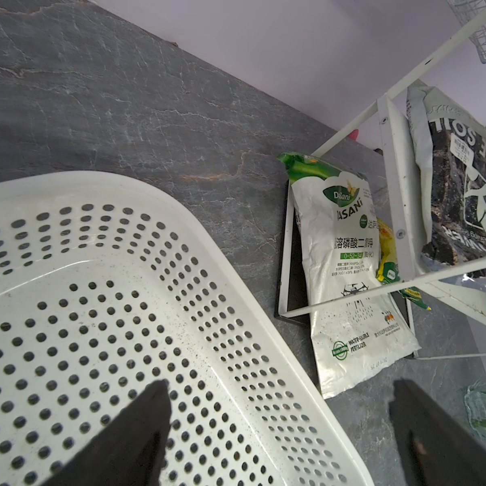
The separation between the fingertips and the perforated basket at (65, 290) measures 19.8 cm.
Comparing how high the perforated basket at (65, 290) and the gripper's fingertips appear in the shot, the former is higher.
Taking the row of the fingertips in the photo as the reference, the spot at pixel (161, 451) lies below it.
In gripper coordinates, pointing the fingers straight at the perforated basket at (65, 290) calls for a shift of 16.2 cm left and 3.9 cm down.
